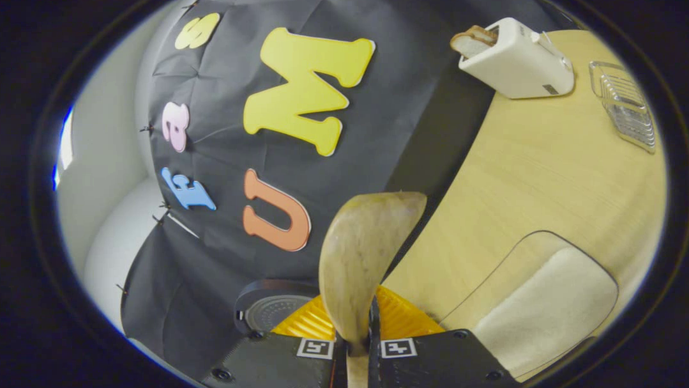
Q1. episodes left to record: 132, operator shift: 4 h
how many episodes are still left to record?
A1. 132 episodes

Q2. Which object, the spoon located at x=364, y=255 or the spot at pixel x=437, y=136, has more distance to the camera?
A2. It's the spot at pixel x=437, y=136.

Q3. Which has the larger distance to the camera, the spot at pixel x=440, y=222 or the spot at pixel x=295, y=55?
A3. The spot at pixel x=440, y=222 is farther.

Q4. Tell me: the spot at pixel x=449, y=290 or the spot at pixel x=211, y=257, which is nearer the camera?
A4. The spot at pixel x=449, y=290 sits closer.

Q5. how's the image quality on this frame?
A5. It's evenly lit and clear enough to read, with strong fisheye distortion and dark corners.

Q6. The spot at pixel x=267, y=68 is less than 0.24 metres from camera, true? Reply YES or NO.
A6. NO

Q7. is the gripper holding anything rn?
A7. Yes, it's holding a wooden spoon or spatula.

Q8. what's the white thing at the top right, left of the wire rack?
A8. a toaster with bread in it

